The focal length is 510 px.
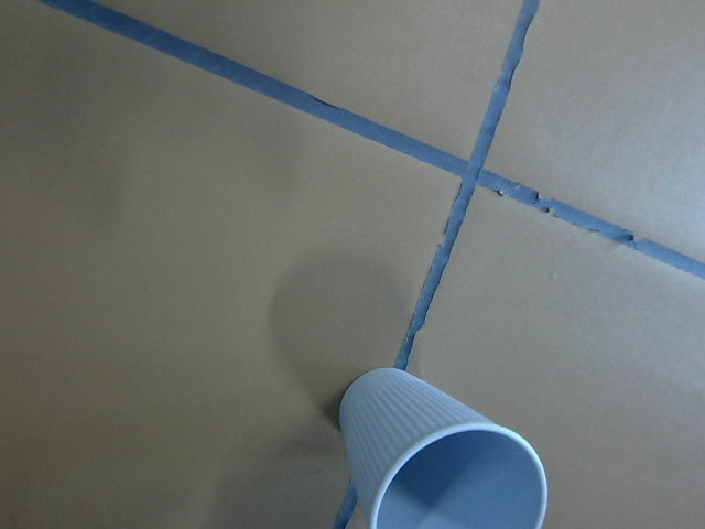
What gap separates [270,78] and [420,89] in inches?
3.35

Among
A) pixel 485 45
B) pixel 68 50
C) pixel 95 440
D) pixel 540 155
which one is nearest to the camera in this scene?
pixel 68 50

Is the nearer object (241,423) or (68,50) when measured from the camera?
(68,50)

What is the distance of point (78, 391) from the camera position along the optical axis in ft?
0.890

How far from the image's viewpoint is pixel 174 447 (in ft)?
0.947

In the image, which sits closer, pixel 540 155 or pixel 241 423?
pixel 241 423

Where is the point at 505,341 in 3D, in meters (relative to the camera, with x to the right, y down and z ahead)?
(0.099, 0.048, 0.333)

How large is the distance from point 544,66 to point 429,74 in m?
0.075

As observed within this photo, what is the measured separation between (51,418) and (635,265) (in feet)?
1.214

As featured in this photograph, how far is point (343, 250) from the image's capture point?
296 millimetres

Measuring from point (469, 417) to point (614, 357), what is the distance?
0.615ft

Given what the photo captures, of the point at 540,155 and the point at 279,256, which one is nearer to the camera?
the point at 279,256

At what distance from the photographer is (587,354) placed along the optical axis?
1.151ft

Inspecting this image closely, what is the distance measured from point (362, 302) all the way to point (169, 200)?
0.400ft

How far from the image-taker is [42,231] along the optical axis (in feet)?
0.838

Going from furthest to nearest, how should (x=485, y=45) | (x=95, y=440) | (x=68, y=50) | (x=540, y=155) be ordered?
(x=540, y=155) → (x=485, y=45) → (x=95, y=440) → (x=68, y=50)

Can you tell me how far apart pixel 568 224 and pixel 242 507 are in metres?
0.268

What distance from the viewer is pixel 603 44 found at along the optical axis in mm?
318

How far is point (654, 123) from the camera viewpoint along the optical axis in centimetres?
33.6

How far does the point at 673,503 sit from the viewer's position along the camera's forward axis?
0.394 meters

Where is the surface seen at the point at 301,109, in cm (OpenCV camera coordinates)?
(-2.8, -8.6, 27.8)

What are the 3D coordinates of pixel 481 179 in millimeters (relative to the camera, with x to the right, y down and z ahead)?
(78, -54, 311)

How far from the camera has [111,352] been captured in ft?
0.894
